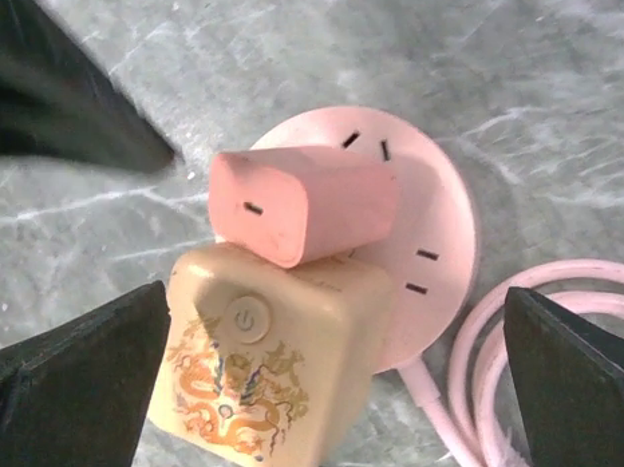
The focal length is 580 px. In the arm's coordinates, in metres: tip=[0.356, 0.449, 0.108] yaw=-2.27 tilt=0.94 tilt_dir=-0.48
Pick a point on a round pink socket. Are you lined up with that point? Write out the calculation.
Round pink socket: at (429, 249)
Spot straight below the gripper: (349, 295)
Gap right in the picture ~ 0.012 m
Gap up in the picture ~ 0.012 m
Picture right, in the arm's axes = (cos(yaw), sin(yaw)) = (cos(-2.27), sin(-2.27)) = (-0.644, -0.765)
Picture up, in the arm's axes = (-sin(yaw), cos(yaw)) = (0.765, -0.644)
Move = gap right * picture right + gap up * picture up = 0.012 * (-0.644, -0.765) + 0.012 * (0.765, -0.644) = (0.001, -0.017) m
Goal = tip + move = (0.356, 0.449) + (0.001, -0.017) = (0.357, 0.432) m
Distance to move = sqrt(0.001**2 + (-0.017)**2) = 0.017 m
Lined up (within 0.02 m)? 0.017 < 0.02, so yes
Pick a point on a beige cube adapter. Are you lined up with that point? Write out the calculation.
Beige cube adapter: at (275, 343)
Spot straight below the gripper: (349, 295)
Gap right in the picture ~ -0.019 m
Gap up in the picture ~ -0.013 m
Picture right, in the arm's axes = (cos(yaw), sin(yaw)) = (cos(-2.27), sin(-2.27)) = (-0.644, -0.765)
Picture up, in the arm's axes = (-sin(yaw), cos(yaw)) = (0.765, -0.644)
Move = gap right * picture right + gap up * picture up = -0.019 * (-0.644, -0.765) + (-0.013) * (0.765, -0.644) = (0.002, 0.023) m
Goal = tip + move = (0.356, 0.449) + (0.002, 0.023) = (0.358, 0.472) m
Distance to move = sqrt(0.002**2 + 0.023**2) = 0.023 m
Lined up (within 0.02 m)? 0.023 >= 0.02, so no
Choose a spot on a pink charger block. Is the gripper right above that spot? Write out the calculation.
Pink charger block: at (303, 205)
Spot straight below the gripper: (349, 295)
Gap right in the picture ~ -0.011 m
Gap up in the picture ~ 0.024 m
Picture right, in the arm's axes = (cos(yaw), sin(yaw)) = (cos(-2.27), sin(-2.27)) = (-0.644, -0.765)
Picture up, in the arm's axes = (-sin(yaw), cos(yaw)) = (0.765, -0.644)
Move = gap right * picture right + gap up * picture up = -0.011 * (-0.644, -0.765) + 0.024 * (0.765, -0.644) = (0.025, -0.007) m
Goal = tip + move = (0.356, 0.449) + (0.025, -0.007) = (0.381, 0.442) m
Distance to move = sqrt(0.025**2 + (-0.007)**2) = 0.026 m
Lined up (within 0.02 m)? 0.026 >= 0.02, so no
